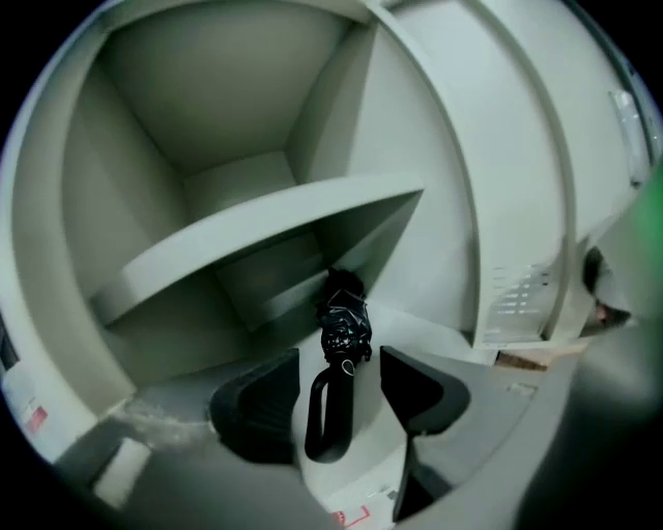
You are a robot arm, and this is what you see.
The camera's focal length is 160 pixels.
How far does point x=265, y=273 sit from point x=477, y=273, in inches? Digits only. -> 15.5
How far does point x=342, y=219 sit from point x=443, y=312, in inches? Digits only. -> 8.8
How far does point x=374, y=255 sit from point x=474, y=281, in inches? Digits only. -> 5.8
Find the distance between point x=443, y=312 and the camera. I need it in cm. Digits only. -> 17.8
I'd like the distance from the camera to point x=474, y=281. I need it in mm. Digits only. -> 132
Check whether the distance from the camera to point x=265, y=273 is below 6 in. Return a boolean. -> False
